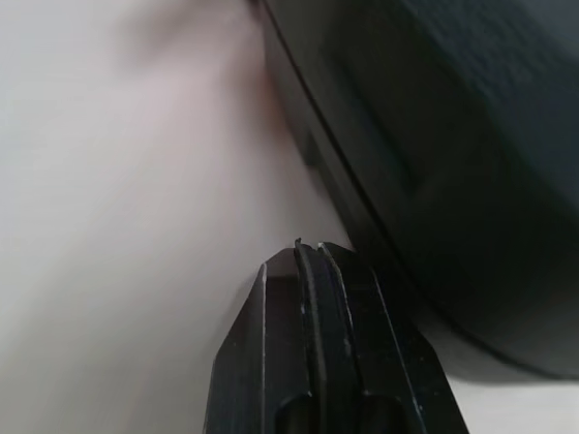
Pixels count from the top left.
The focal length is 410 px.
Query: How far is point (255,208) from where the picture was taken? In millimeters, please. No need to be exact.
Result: 107 mm
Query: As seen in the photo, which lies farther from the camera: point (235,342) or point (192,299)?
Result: point (192,299)
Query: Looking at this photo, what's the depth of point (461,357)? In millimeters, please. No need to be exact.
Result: 68 mm
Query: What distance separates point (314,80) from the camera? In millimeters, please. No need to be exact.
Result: 82 mm
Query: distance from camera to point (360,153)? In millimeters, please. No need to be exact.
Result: 71 mm
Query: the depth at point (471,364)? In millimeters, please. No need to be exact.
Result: 70 mm
